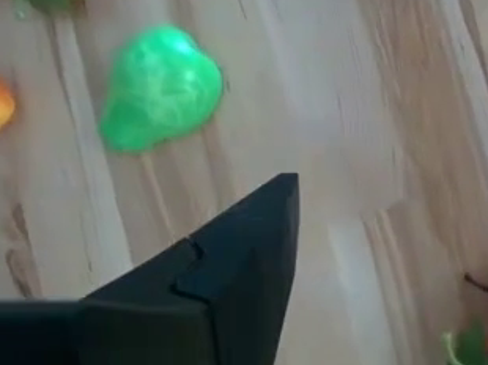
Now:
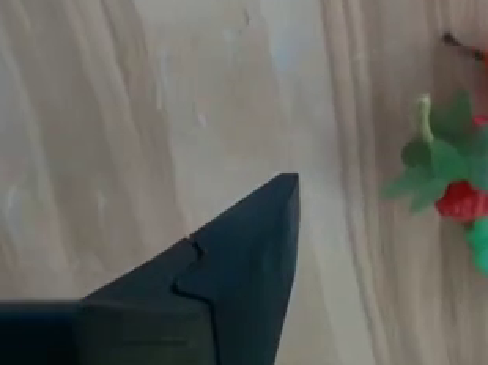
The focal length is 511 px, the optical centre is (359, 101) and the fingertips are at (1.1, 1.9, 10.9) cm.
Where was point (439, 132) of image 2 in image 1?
[463, 359]
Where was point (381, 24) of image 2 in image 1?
[418, 270]
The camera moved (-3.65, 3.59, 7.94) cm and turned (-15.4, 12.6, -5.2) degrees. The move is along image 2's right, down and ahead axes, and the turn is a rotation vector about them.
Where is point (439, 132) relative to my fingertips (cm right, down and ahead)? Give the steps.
Match in image 1: (463, 359)
Lens distortion: small
With the camera's turn undone = (463, 359) rotated by (15.4, -12.6, 5.2) degrees = (329, 204)
Shift in x = 329 - 439 = -110 px
Pixels from centre = 329 - 359 = -30 px
Depth = (focal length * move right - pixels from centre * move ahead) / shift = (511 * (-3.65) - (-30) * 7.94) / (-110) = (-1865.15 - (-238.2)) / (-110) = -1626.95 / (-110) = 14.8 cm
Right of the camera = (x - centre x) * depth / focal length = (439 - 359) * 14.8 / 511 = 2.3 cm
Down from the camera = (y - centre y) * depth / focal length = (132 - 101) * 14.8 / 511 = 0.9 cm
Offset = (right, down, depth) - fingertips = (2.3, 0.9, 14.8) - (1.1, 1.9, 10.9) = (1.2, -1.0, 3.9) cm
Would closing now pinch that exact spot? no
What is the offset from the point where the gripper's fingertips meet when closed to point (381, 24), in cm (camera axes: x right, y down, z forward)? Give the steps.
Match in image 1: (418, 270)
Lens distortion: small
With the camera's turn undone = (418, 270) rotated by (15.4, -12.6, 5.2) degrees = (296, 126)
Shift in y = 126 - 24 = 102 px
Pixels from centre = 126 - 101 = 25 px
Depth = (focal length * move down - pixels from centre * move ahead) / shift = (511 * 3.59 - 25 * 7.94) / 102 = (1834.49 - 198.5) / 102 = 1635.99 / 102 = 16.0 cm
Right of the camera = (x - centre x) * depth / focal length = (381 - 359) * 16.0 / 511 = 0.7 cm
Down from the camera = (y - centre y) * depth / focal length = (24 - 101) * 16.0 / 511 = -2.4 cm
Offset = (right, down, depth) - fingertips = (0.7, -2.4, 16.0) - (1.1, 1.9, 10.9) = (-0.4, -4.3, 5.1) cm
Would closing now pinch that exact spot? no
